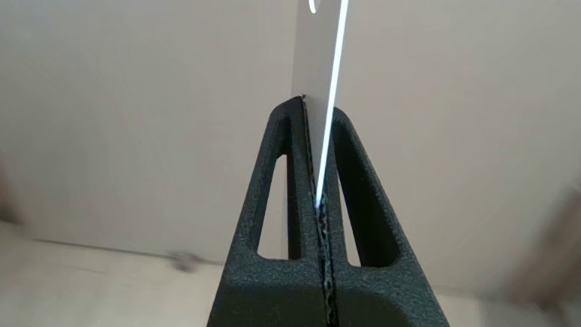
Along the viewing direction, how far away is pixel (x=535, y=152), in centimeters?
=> Roughly 65 centimeters.
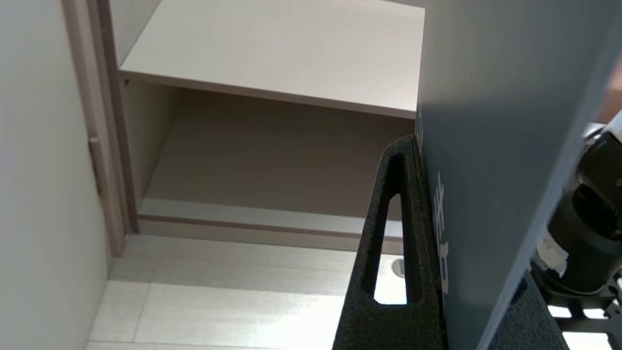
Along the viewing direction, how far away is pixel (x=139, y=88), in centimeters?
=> Roughly 93 centimeters.
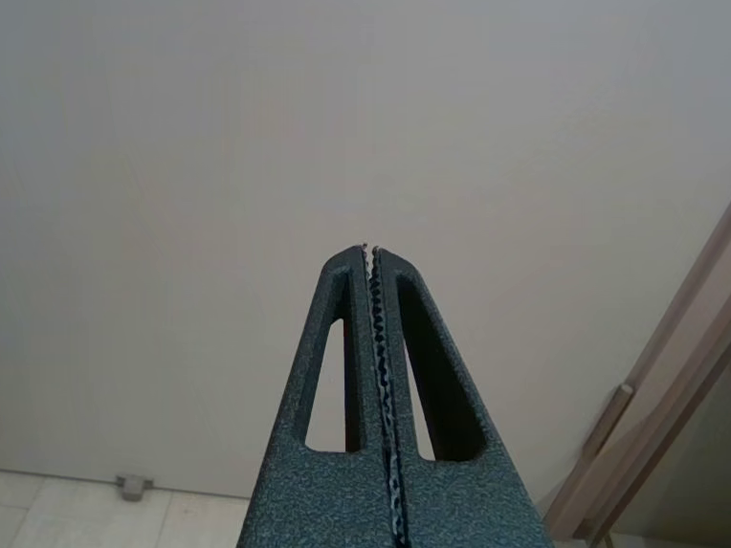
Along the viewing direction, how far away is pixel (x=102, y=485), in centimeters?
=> Roughly 84 centimeters.
